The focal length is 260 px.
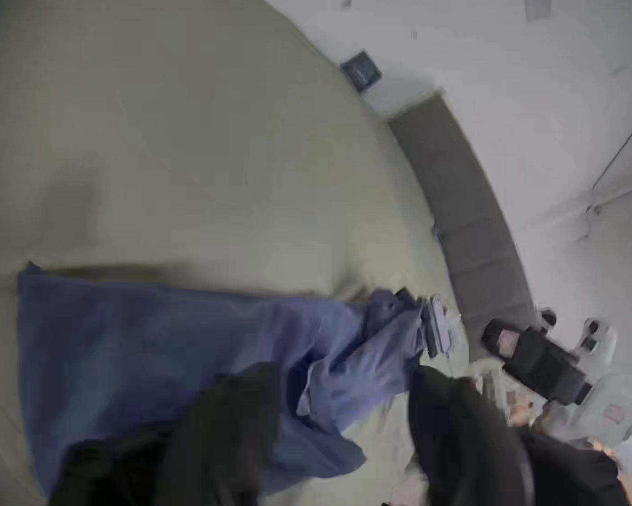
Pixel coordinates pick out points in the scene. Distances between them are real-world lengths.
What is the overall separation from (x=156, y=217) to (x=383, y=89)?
1213 millimetres

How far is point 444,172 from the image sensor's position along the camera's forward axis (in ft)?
2.968

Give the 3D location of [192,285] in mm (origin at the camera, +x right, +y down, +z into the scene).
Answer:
(-83, 21, 160)

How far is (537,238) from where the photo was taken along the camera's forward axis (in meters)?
3.733

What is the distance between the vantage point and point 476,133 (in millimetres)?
1364

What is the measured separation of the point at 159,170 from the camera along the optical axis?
0.528 ft

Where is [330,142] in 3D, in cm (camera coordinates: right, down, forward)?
(2.2, -19.8, 43.6)

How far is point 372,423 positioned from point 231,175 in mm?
330

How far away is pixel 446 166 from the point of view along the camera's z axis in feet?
2.967

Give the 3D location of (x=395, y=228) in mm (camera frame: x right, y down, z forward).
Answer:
(181, -57, 571)

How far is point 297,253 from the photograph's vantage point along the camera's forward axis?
0.866ft

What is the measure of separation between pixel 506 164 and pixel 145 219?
2.499 metres

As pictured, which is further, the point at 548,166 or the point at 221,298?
the point at 548,166

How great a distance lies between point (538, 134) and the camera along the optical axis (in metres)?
1.352

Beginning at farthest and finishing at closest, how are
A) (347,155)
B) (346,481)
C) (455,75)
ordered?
(455,75) > (347,155) > (346,481)

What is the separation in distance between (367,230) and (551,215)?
539.1cm

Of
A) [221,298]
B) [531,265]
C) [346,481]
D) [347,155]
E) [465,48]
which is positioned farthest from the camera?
[531,265]

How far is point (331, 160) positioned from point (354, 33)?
751 millimetres

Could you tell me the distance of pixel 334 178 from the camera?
0.397 meters

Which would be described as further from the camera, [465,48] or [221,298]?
[465,48]

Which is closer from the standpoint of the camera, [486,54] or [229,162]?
[229,162]

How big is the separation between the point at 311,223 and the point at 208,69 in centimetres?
22.3

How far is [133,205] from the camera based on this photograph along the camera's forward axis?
139 mm
